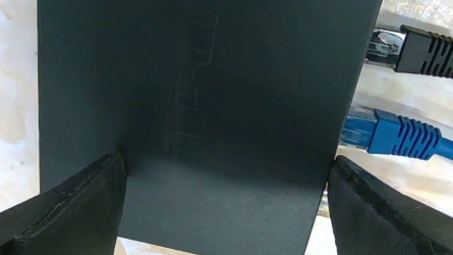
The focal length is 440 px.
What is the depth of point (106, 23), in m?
0.131
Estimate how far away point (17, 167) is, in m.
0.190
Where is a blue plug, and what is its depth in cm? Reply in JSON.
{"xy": [390, 134], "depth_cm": 14.4}
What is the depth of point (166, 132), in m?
0.143
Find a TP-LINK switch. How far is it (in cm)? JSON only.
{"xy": [211, 39], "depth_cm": 12.9}
